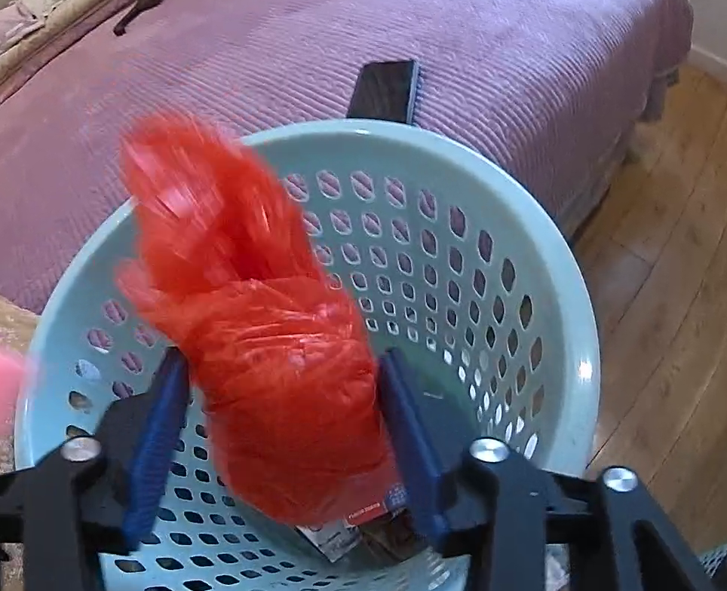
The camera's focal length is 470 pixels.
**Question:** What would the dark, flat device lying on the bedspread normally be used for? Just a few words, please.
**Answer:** Making calls and messaging

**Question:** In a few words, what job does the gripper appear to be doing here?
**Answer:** Moving a bag in or out of a basket

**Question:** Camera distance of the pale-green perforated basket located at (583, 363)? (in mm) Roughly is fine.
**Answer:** 147 millimetres

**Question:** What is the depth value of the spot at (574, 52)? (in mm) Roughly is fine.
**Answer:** 528 millimetres

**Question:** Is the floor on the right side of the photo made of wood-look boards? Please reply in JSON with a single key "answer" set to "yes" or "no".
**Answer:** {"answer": "yes"}

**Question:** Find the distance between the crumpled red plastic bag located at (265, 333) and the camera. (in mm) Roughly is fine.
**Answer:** 113 millimetres

